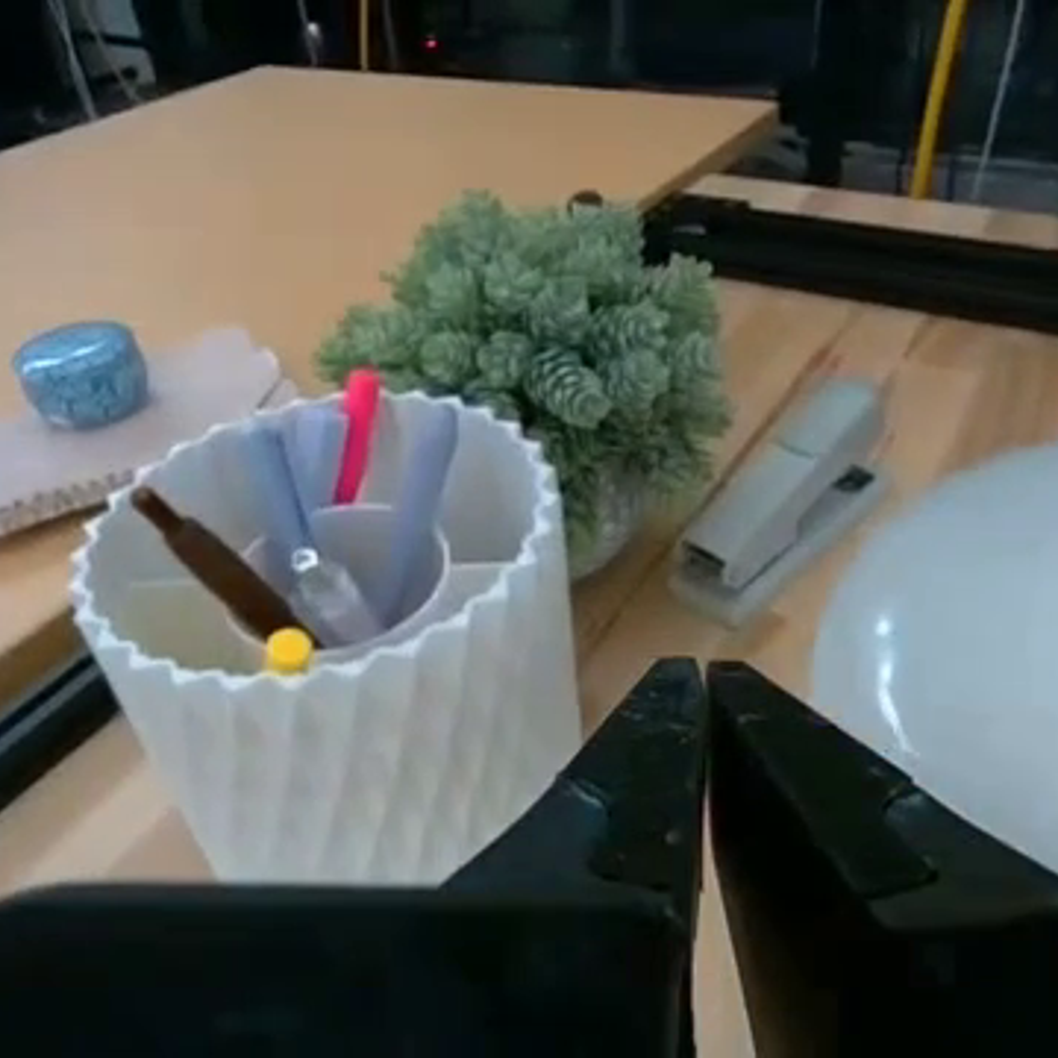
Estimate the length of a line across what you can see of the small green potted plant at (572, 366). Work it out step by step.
Real span ≈ 13.5 cm
Endpoints: (417, 240), (709, 477)
Span in the image = sqrt((709 - 417)^2 + (477 - 240)^2) = 376 px
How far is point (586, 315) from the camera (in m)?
0.30
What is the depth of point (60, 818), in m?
0.32
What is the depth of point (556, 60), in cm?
214.3
